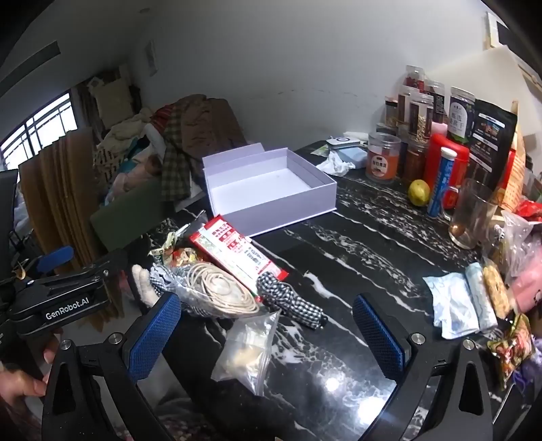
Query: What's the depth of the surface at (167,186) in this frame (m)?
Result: 0.814 m, roughly.
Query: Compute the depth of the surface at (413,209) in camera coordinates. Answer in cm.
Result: 36.1 cm or so.
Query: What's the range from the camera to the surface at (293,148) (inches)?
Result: The camera is 35.3 in from the surface at (293,148).
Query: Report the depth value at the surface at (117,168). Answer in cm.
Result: The surface at (117,168) sits about 159.9 cm away.
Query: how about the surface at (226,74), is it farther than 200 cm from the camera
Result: No.
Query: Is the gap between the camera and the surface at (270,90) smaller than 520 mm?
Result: No.
